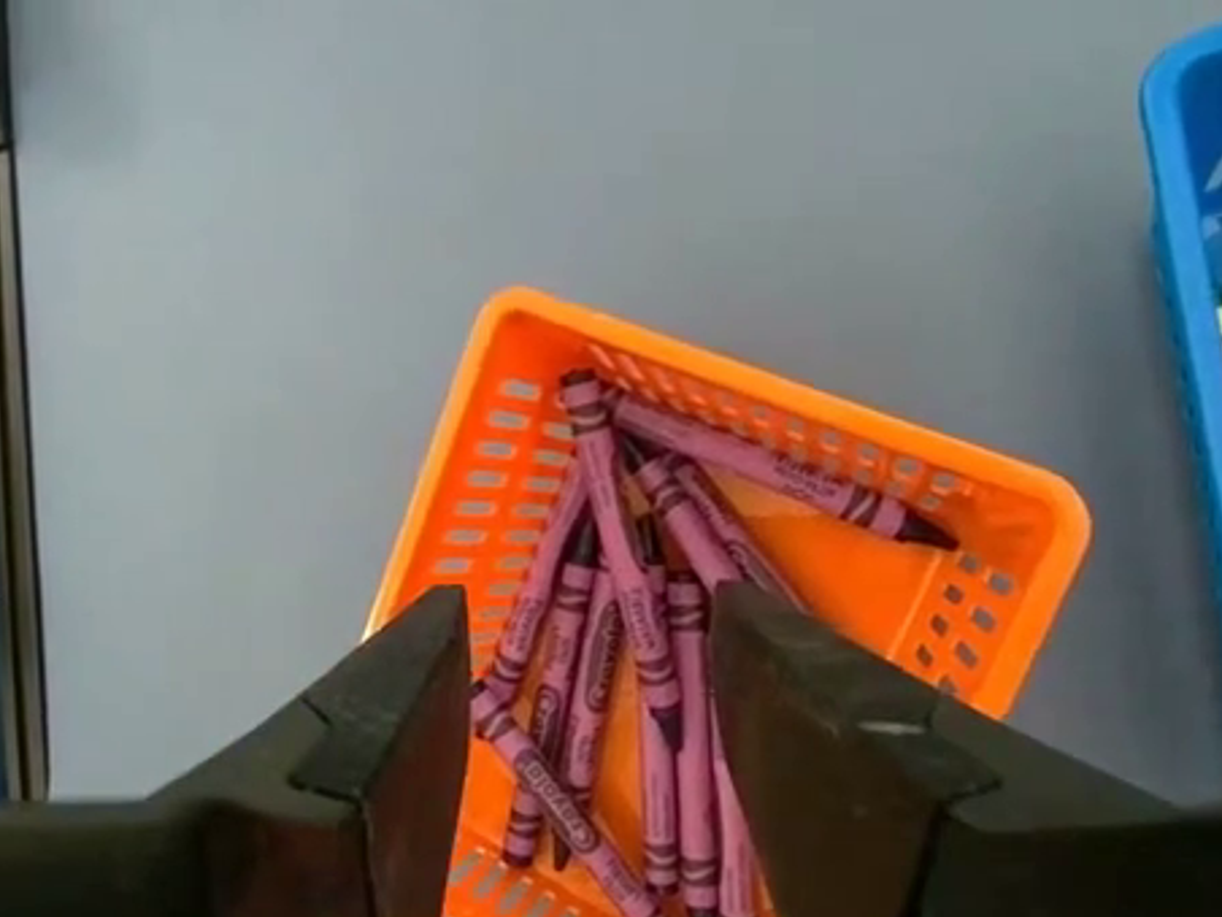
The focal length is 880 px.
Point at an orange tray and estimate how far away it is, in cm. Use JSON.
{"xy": [952, 609], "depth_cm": 17.6}
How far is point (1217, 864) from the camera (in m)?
0.038
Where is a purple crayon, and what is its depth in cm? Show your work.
Pixel: (579, 388)
Edge pixels: (575, 370), (677, 746)
Span in the image = √((677 - 575)² + (746 - 370)²) = 390 px
Physical span ≈ 9.1 cm
Depth = focal length × physical span / span in the image = 880 × 9.1 / 390 = 20.5 cm
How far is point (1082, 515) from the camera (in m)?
0.134
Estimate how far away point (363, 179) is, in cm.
25.6
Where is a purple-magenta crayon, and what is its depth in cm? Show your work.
Pixel: (647, 420)
Edge pixels: (608, 405), (955, 543)
Span in the image = √((955 - 608)² + (543 - 405)²) = 373 px
Physical span ≈ 8.0 cm
Depth = focal length × physical span / span in the image = 880 × 8.0 / 373 = 18.9 cm
